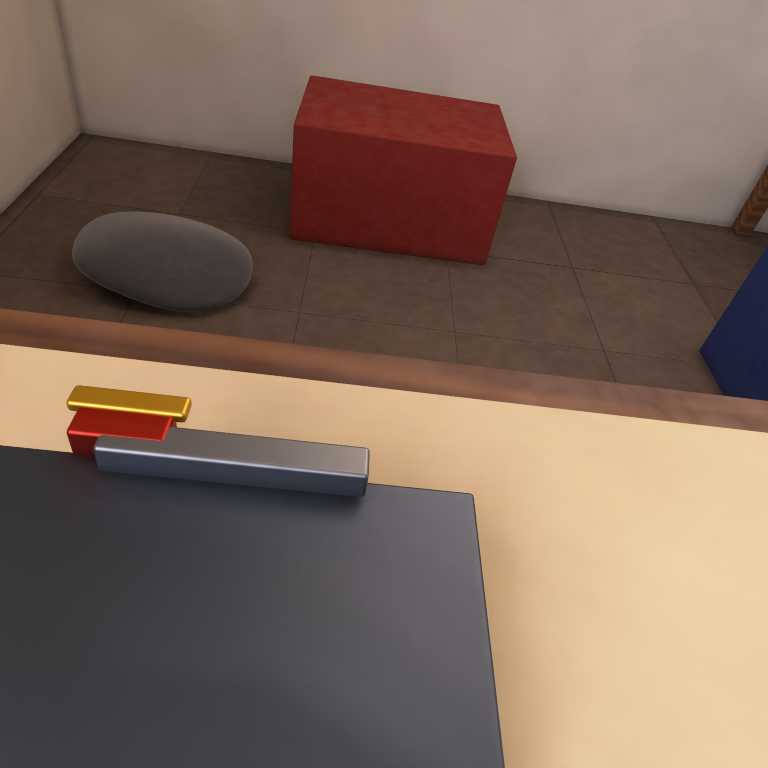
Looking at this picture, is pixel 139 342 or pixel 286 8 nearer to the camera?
pixel 139 342

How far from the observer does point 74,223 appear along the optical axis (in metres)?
1.884

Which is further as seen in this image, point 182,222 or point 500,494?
point 182,222

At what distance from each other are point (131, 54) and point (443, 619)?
2.460 metres

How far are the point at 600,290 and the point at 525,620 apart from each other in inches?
74.78

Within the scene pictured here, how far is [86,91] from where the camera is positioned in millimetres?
2228

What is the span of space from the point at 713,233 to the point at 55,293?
95.32 inches

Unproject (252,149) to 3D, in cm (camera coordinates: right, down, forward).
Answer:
(-51.2, -91.3, 236.4)

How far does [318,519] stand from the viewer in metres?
0.250

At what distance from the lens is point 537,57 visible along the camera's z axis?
2.123 metres

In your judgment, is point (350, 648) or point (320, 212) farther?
point (320, 212)

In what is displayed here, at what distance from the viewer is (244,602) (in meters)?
0.219

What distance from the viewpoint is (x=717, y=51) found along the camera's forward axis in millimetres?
2100

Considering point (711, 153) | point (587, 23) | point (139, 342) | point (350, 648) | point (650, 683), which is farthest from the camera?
point (711, 153)

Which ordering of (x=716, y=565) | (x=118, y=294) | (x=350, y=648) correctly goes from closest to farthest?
(x=350, y=648), (x=716, y=565), (x=118, y=294)

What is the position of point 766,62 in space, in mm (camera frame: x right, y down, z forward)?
(1335, -1122, 2121)

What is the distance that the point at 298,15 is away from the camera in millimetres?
2048

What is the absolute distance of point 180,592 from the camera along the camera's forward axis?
0.717ft

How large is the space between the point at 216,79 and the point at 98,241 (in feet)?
3.122

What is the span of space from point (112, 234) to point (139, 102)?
0.934 meters

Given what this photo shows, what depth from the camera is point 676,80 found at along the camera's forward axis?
2166mm

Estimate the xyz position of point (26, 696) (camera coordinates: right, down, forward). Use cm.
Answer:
(-11.0, 9.6, 18.8)

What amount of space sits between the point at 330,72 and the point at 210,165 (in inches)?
22.02
